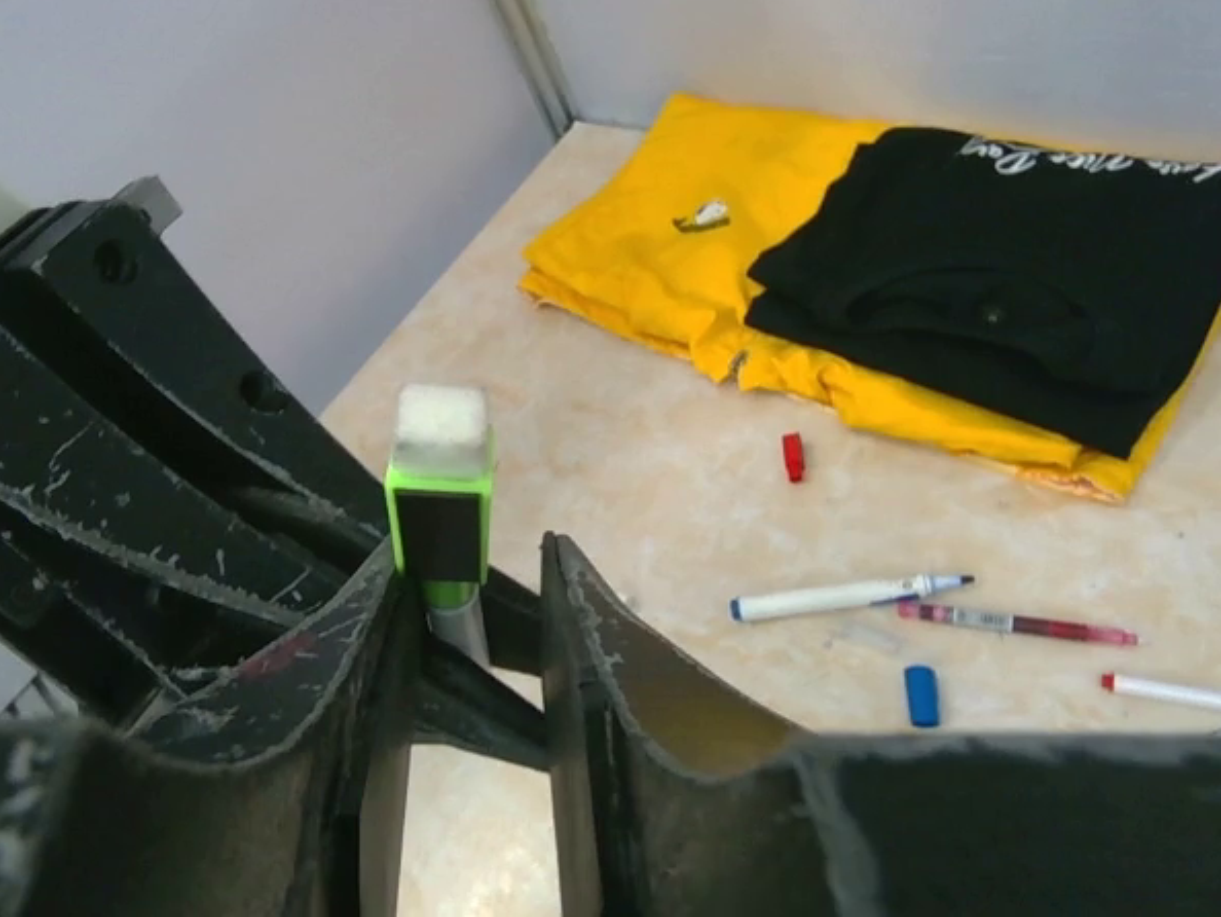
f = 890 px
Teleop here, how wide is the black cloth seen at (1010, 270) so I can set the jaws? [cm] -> 26.1 cm
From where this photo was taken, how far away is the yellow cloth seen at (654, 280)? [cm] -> 72.0 cm
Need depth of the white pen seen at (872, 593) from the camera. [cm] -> 52.6 cm
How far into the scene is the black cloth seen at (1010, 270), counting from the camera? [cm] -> 57.8 cm
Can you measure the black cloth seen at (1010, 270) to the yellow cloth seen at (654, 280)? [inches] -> 10.0 in
